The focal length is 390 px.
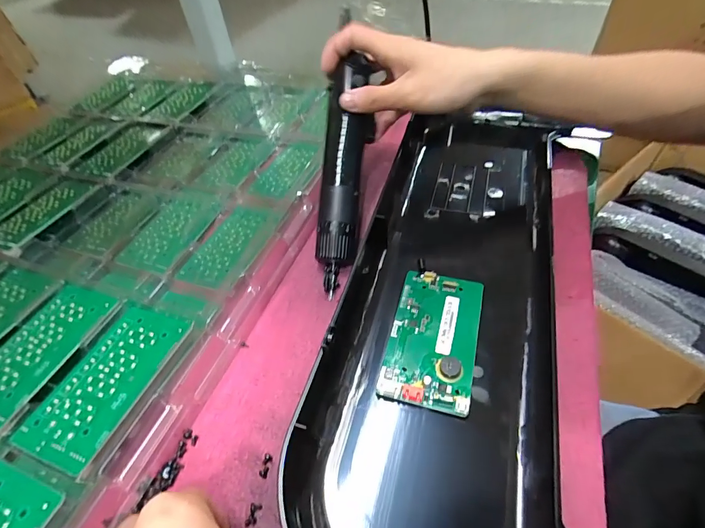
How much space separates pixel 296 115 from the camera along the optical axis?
0.494 meters

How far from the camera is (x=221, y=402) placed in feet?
0.883

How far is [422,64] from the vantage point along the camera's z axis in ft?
1.006

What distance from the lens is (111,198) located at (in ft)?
1.363

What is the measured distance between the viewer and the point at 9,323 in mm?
300

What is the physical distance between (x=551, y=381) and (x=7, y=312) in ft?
1.346

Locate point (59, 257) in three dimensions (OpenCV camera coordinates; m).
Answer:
(-0.274, -0.006, 0.364)

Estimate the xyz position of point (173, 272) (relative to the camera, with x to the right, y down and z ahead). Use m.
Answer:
(-0.155, 0.007, 0.336)

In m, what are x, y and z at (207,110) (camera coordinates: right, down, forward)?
(-0.198, -0.209, 0.529)

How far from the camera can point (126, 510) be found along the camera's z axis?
0.753ft

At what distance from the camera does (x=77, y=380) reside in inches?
10.22

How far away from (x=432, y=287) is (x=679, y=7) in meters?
0.996

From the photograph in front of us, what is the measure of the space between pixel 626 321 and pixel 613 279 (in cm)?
13.7

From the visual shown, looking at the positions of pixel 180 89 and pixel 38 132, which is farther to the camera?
pixel 180 89

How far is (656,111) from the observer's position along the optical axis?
0.328 m

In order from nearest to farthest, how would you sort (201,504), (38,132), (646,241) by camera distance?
(201,504)
(38,132)
(646,241)

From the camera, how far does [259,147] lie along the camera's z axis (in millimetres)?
459

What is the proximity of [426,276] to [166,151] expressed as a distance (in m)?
0.353

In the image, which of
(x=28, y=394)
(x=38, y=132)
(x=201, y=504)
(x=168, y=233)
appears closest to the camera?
(x=201, y=504)

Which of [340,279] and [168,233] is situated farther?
[168,233]

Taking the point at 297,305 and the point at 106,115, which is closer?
the point at 297,305

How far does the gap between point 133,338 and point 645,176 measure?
0.996m

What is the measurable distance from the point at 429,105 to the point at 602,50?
879 mm
